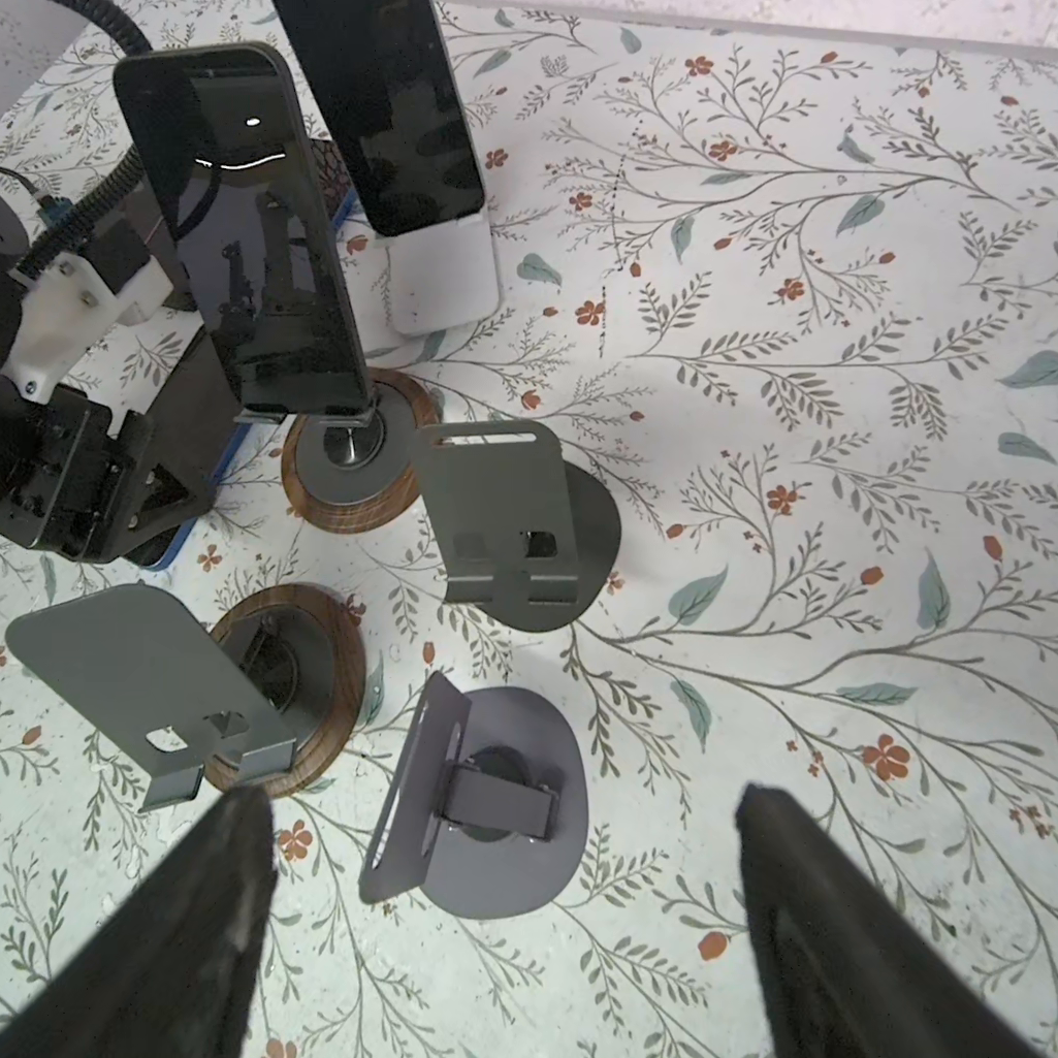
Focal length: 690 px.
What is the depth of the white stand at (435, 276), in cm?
42.5
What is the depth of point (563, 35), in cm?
50.8
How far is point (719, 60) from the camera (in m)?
0.459
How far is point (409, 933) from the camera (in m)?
0.284
